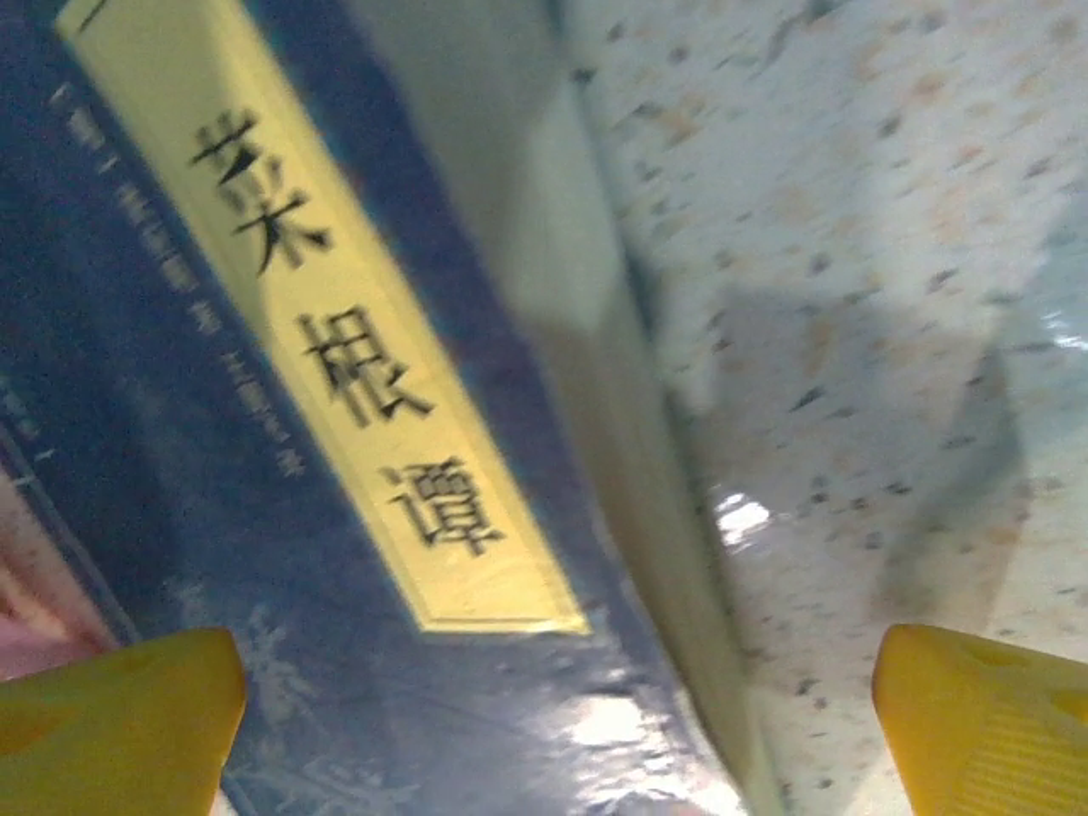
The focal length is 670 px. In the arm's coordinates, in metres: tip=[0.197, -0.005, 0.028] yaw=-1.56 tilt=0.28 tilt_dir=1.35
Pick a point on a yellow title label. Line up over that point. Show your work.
Yellow title label: pixel (191, 77)
Where the gripper would land: (561, 649)
Error right in the picture ≈ -0.034 m
Error up in the picture ≈ 0.074 m
Picture right, in the arm's axes = (cos(yaw), sin(yaw)) = (cos(-1.56), sin(-1.56)) = (0.011, -1.000)
Picture up, in the arm's axes = (-sin(yaw), cos(yaw)) = (1.000, 0.011)
Move = error right × picture right + error up × picture up = -0.034 × (0.011, -1.000) + 0.074 × (1.000, 0.011) = (0.074, 0.035) m
New position = tip + move = (0.197, -0.005) + (0.074, 0.035) = (0.271, 0.030) m
Length of the move = √(0.074² + 0.035²) = 0.082 m
Lined up before moving (within 0.02 m)? 0.082 ≥ 0.02, so no
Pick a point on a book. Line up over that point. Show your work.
Book: pixel (296, 446)
Where the gripper would land: (561, 649)
Error right in the picture ≈ -0.039 m
Error up in the picture ≈ 0.027 m
Picture right, in the arm's axes = (cos(yaw), sin(yaw)) = (cos(-1.56), sin(-1.56)) = (0.011, -1.000)
Picture up, in the arm's axes = (-sin(yaw), cos(yaw)) = (1.000, 0.011)
Move = error right × picture right + error up × picture up = -0.039 × (0.011, -1.000) + 0.027 × (1.000, 0.011) = (0.027, 0.039) m
New position = tip + move = (0.197, -0.005) + (0.027, 0.039) = (0.224, 0.034) m
Length of the move = √(0.027² + 0.039²) = 0.047 m
Lined up before moving (within 0.02 m)? 0.047 ≥ 0.02, so no
